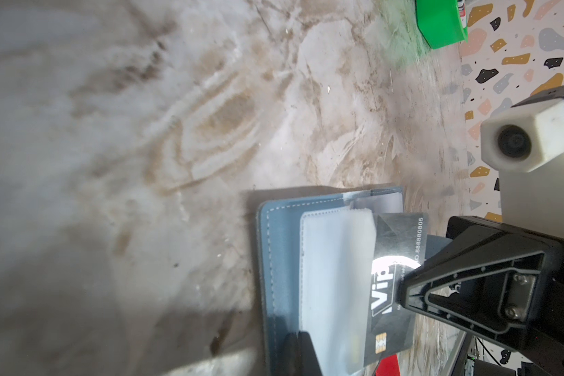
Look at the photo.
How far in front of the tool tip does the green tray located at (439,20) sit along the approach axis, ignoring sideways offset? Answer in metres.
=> 0.277 m
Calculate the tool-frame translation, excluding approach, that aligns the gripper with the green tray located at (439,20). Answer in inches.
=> right by 6.6 in, up by 6.1 in
